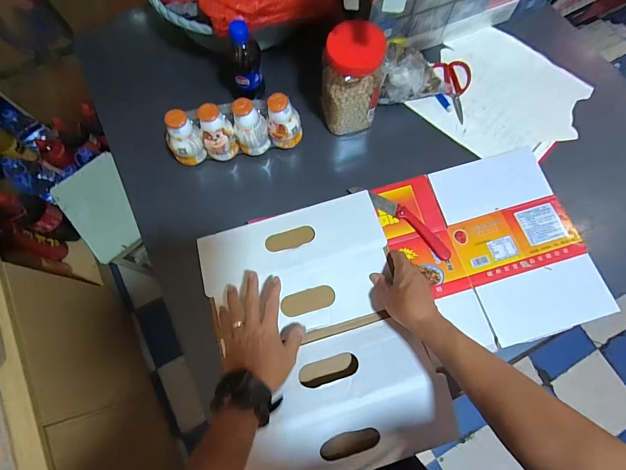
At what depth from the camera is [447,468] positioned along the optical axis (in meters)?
1.15

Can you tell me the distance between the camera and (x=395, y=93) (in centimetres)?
62.8

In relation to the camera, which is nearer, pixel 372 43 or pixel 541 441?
pixel 541 441

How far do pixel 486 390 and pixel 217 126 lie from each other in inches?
20.61

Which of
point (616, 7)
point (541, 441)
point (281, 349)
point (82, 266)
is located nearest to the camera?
point (541, 441)

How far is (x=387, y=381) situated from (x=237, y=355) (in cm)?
21.1

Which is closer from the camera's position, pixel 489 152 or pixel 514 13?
pixel 489 152

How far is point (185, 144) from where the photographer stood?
1.823 feet

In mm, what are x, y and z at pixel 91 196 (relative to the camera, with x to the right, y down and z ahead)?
(-665, -116, 983)

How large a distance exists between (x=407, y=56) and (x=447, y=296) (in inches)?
17.78

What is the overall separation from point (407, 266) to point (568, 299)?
0.28 meters

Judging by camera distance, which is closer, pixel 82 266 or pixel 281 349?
pixel 281 349

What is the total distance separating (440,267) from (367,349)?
192 mm

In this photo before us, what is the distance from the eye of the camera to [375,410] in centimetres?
45.0

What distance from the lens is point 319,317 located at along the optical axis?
1.701ft

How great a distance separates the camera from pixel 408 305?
1.443 feet

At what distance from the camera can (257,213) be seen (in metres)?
0.64

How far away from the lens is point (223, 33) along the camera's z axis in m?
0.55

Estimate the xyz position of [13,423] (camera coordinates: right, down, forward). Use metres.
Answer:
(-0.595, 0.374, 0.651)

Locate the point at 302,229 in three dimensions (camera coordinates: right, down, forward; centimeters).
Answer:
(-1.8, -0.9, 55.2)

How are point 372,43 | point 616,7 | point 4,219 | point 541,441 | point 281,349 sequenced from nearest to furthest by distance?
1. point 541,441
2. point 281,349
3. point 372,43
4. point 4,219
5. point 616,7

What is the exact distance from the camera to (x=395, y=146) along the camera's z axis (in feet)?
2.36

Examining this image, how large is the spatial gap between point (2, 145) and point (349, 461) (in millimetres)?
1514
